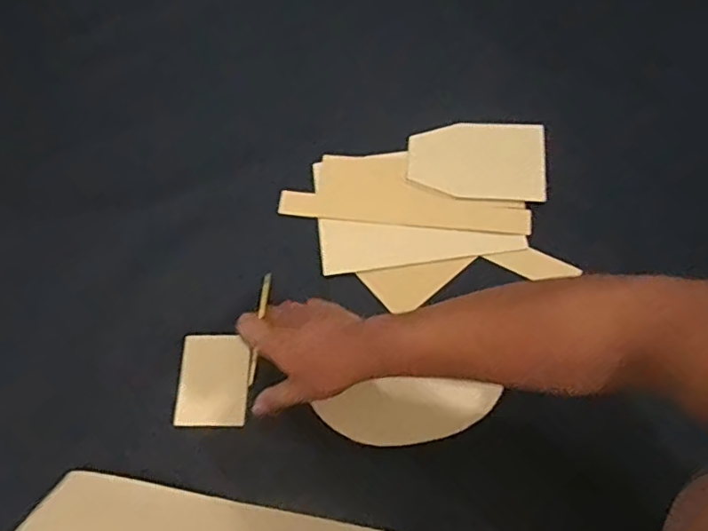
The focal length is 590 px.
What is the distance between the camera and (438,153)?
693mm

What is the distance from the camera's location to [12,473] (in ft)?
2.541

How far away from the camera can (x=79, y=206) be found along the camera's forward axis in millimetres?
722

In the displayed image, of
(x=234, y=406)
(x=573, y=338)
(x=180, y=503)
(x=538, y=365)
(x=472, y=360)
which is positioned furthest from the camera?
(x=234, y=406)

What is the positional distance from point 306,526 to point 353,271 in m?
0.266

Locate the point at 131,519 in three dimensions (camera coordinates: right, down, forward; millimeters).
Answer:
(-177, 202, 471)

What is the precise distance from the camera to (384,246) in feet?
2.158

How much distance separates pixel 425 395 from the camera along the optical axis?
600 mm

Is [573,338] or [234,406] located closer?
[573,338]

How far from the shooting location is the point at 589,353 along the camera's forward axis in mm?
338

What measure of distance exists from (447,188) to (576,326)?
1.186 feet

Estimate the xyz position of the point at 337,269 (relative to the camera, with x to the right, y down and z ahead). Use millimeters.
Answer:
(-18, 4, 651)

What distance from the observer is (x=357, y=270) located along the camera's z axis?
2.133 ft

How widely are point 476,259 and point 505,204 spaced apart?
0.243 ft

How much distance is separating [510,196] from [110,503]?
1.646 feet

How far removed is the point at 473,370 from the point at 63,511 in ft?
1.109

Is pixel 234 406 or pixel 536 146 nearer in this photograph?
pixel 234 406

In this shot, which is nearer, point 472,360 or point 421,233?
point 472,360

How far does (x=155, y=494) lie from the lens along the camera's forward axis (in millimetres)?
511

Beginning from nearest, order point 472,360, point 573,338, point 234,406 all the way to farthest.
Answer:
point 573,338
point 472,360
point 234,406

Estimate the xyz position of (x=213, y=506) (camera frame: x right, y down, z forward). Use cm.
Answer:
(-11.9, 20.6, 50.5)

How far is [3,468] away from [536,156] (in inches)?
30.66

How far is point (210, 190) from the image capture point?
0.702 meters
